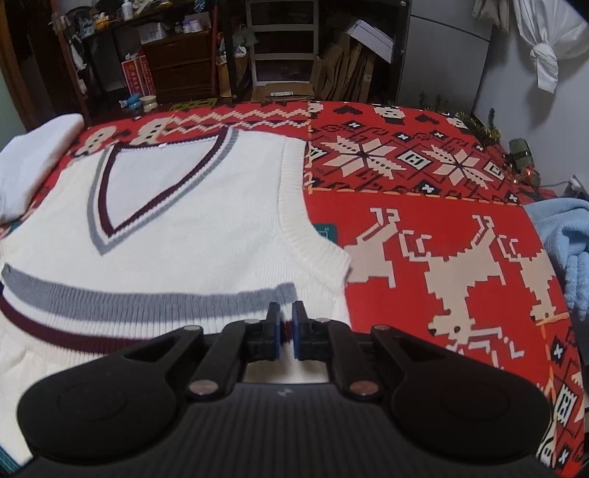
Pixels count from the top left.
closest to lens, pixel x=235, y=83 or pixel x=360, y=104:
pixel x=360, y=104
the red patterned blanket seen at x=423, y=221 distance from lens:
22.7 cm
